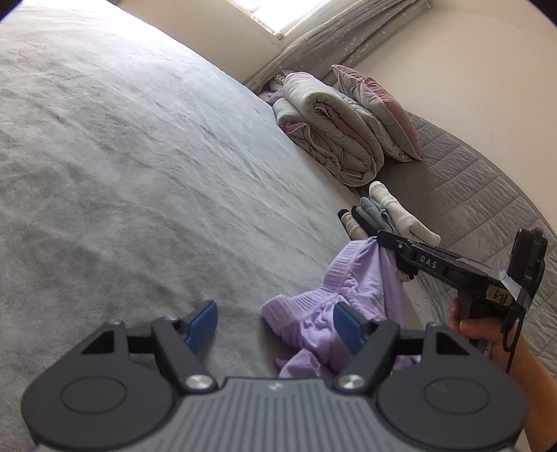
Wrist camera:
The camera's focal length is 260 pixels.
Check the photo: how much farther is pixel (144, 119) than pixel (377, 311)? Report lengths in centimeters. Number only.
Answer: 4.6
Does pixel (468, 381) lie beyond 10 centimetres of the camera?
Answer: No.
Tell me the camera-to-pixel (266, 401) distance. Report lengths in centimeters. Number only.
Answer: 5.5
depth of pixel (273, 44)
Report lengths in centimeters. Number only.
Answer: 184.1
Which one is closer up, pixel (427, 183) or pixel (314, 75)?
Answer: pixel (427, 183)
